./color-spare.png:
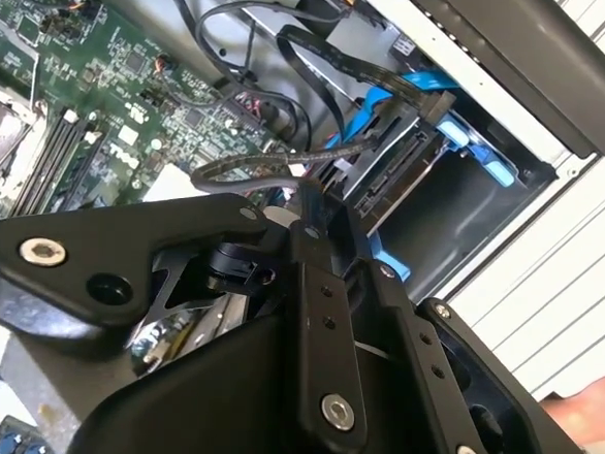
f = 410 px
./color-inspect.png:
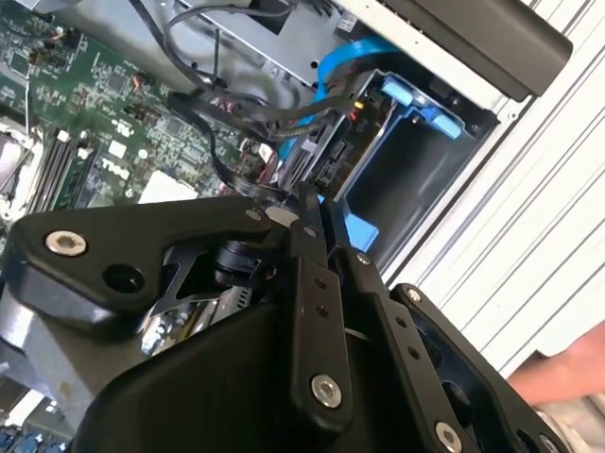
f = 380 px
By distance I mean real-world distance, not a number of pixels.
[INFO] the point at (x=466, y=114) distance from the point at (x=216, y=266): 6.4in
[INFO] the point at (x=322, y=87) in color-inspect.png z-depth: 9.0in
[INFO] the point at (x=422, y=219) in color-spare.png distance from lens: 11.1in
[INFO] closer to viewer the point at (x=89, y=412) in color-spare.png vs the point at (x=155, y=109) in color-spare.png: The point at (x=89, y=412) in color-spare.png
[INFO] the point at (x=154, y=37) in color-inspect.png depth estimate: 12.5in
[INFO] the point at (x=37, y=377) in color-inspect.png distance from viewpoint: 2.9in
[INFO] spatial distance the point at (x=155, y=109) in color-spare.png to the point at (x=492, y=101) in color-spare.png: 10.3in
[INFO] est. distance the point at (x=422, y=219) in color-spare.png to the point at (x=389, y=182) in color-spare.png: 3.2in
